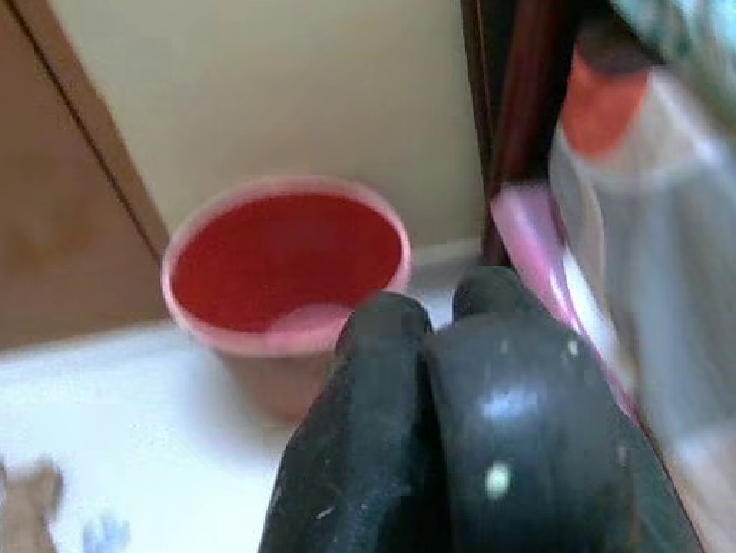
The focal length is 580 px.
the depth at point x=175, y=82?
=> It's about 25.1 in away.
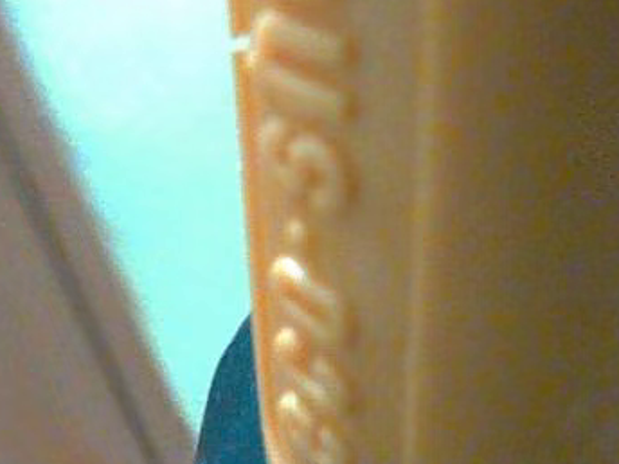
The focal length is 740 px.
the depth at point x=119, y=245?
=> It's about 23.9 in away.
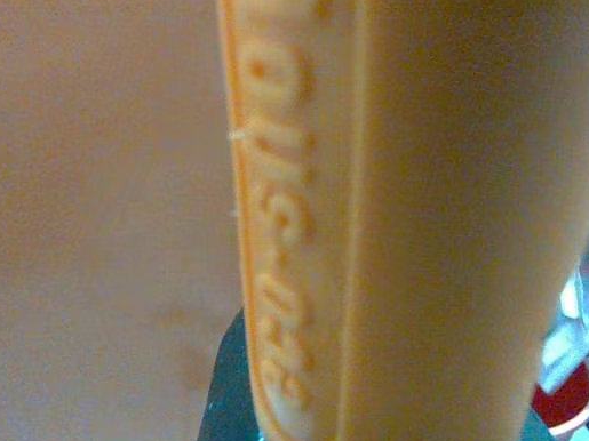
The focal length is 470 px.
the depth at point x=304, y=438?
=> It's about 2.6 in away.
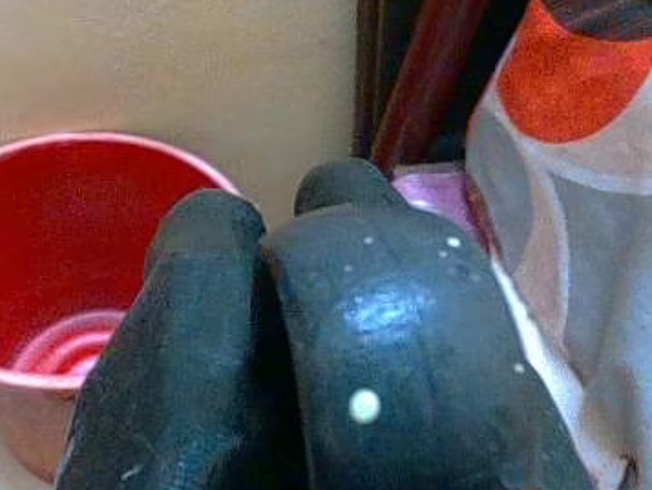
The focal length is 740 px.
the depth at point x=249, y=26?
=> It's about 23.8 in away.
